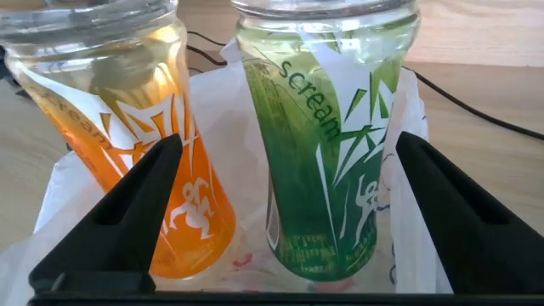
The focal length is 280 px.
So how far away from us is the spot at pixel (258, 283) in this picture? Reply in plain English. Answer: In this image, the depth of the spot at pixel (258, 283) is roughly 16.6cm.
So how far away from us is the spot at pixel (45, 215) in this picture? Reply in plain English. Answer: In this image, the depth of the spot at pixel (45, 215) is roughly 23.2cm.
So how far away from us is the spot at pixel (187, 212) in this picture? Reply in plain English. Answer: In this image, the depth of the spot at pixel (187, 212) is roughly 14.7cm.
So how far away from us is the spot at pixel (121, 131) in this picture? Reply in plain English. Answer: In this image, the depth of the spot at pixel (121, 131) is roughly 11.2cm.
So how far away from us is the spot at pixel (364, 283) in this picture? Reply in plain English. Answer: In this image, the depth of the spot at pixel (364, 283) is roughly 16.1cm.
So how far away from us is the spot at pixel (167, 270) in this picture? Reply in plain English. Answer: In this image, the depth of the spot at pixel (167, 270) is roughly 15.8cm.
